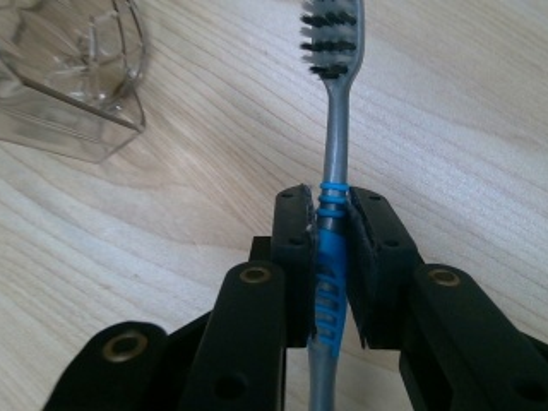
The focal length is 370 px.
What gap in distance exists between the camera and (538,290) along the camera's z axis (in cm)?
13.6

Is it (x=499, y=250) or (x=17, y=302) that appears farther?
(x=17, y=302)

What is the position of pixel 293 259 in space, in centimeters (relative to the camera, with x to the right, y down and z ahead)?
(0.4, 1.1, 7.8)

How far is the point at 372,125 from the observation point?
0.152 metres

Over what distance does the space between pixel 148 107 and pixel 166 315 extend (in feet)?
0.298

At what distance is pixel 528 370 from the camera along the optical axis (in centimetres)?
4.8

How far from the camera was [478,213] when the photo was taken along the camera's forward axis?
142mm

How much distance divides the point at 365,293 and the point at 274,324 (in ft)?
0.090

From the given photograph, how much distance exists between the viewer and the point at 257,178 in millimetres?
157

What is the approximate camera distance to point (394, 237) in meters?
0.078

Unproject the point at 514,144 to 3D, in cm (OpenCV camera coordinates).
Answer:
(9.7, -2.4, 14.3)

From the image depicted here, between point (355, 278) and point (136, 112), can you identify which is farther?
point (136, 112)

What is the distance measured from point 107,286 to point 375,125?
0.132 metres

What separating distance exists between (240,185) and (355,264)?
3.15 inches

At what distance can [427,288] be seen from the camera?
0.220 feet

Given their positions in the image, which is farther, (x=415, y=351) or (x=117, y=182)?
(x=117, y=182)

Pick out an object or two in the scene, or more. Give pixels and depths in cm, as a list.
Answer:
- mug [45, 69]: 17.4 cm

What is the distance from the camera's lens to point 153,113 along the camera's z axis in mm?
167
